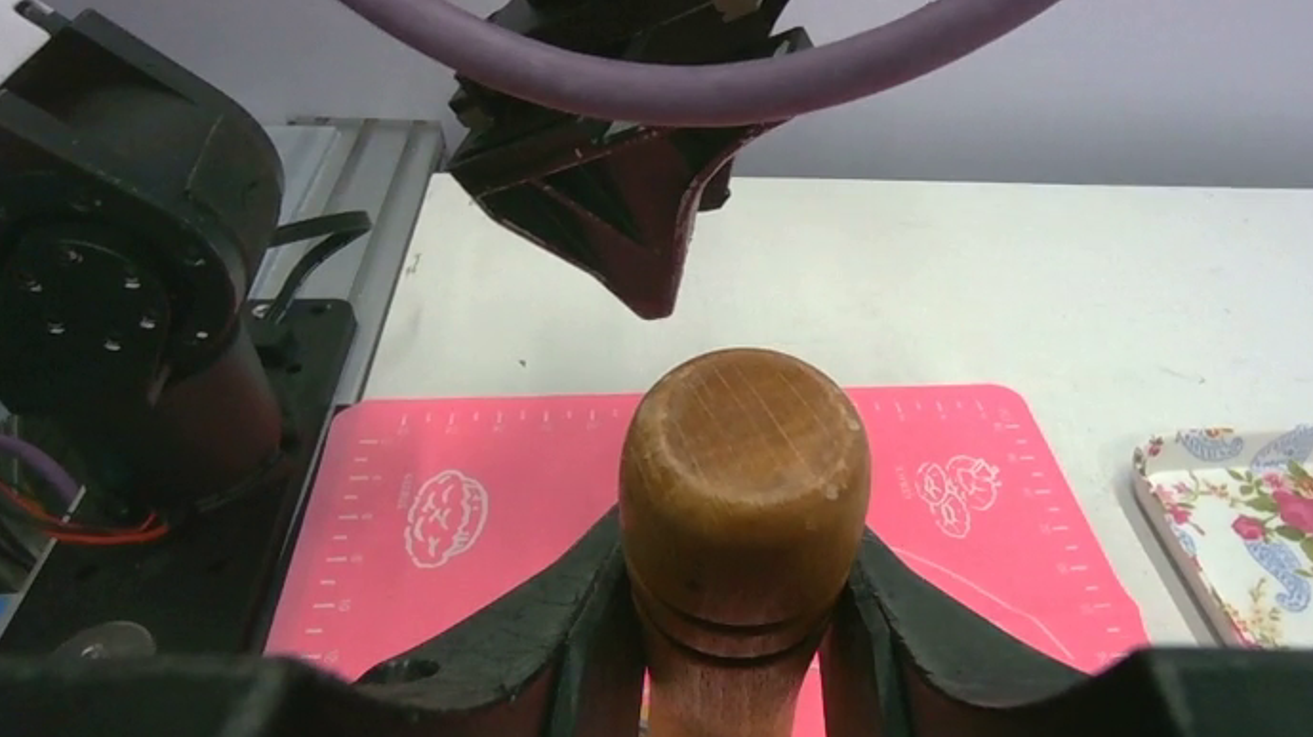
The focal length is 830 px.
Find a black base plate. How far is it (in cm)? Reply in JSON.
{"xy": [172, 595], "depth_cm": 26.8}
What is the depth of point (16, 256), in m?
0.204
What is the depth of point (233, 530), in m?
0.287
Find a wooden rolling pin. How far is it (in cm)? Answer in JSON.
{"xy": [744, 478], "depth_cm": 8.4}
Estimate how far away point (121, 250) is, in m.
0.208
